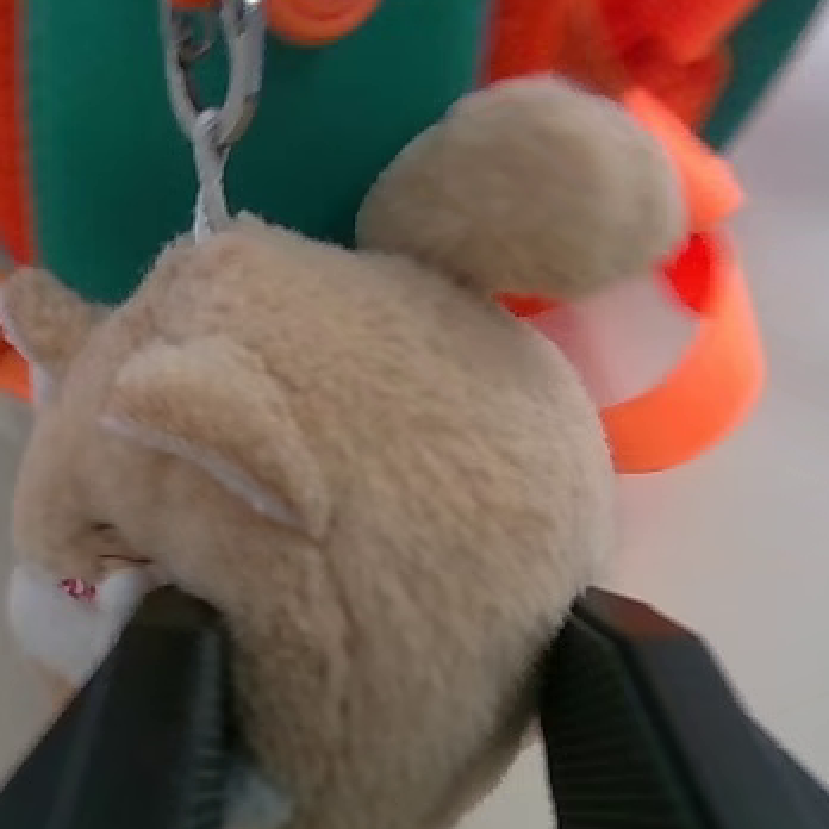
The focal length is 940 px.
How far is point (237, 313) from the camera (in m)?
0.089
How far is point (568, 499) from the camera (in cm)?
9.2
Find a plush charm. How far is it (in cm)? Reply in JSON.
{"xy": [310, 434], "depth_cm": 8.3}
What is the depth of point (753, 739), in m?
0.070
